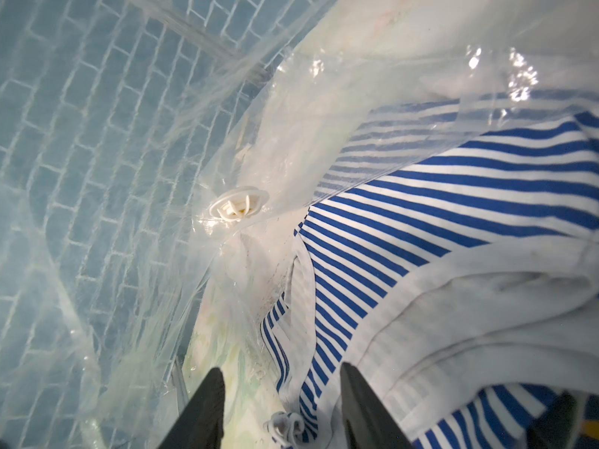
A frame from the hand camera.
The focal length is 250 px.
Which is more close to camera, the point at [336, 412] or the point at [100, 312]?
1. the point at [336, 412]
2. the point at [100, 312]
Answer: 1
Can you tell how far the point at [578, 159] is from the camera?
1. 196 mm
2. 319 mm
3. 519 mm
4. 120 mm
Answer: 4
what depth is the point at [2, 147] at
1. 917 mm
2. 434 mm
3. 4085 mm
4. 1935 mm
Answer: 2
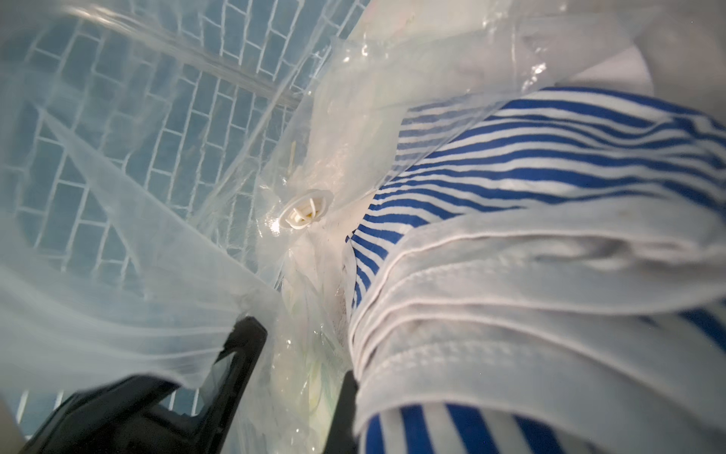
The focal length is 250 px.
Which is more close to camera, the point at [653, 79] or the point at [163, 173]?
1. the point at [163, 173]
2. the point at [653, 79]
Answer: 2
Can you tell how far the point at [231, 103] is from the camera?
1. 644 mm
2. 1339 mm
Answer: 1
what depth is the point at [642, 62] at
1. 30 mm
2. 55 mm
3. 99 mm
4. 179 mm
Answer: 3
